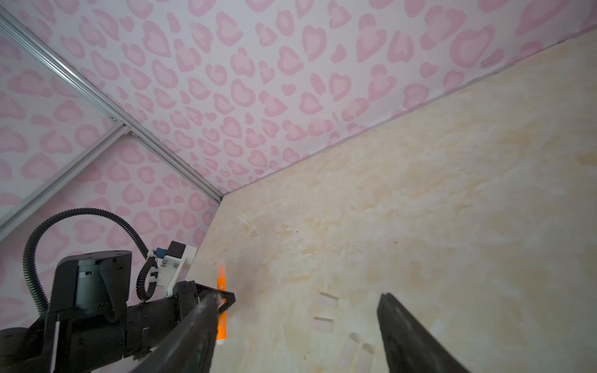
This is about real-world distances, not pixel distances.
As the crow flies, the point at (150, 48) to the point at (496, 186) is 30.8 inches.
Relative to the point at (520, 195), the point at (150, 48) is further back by 10.2 inches.
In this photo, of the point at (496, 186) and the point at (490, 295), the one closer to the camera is the point at (490, 295).
